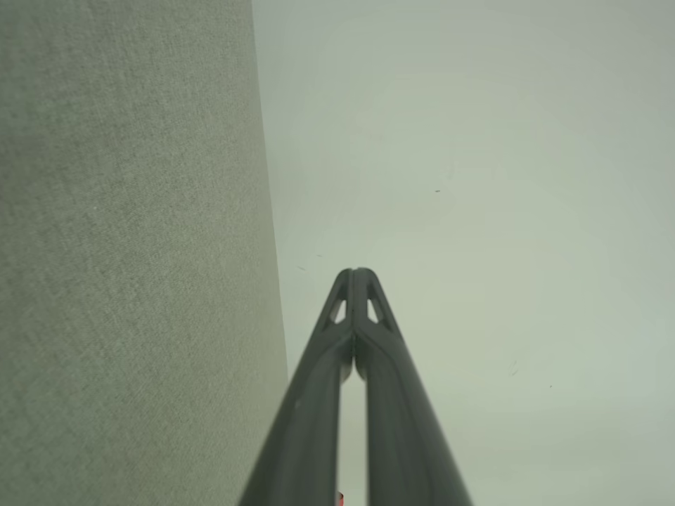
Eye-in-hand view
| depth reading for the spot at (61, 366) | 123 mm. |
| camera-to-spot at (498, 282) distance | 632 mm. |
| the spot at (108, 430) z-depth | 150 mm. |
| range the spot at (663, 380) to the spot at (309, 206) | 826 mm. |
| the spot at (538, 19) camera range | 417 mm. |
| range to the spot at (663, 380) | 682 mm. |
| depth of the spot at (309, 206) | 603 mm. |
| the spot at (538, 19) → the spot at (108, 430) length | 590 mm. |
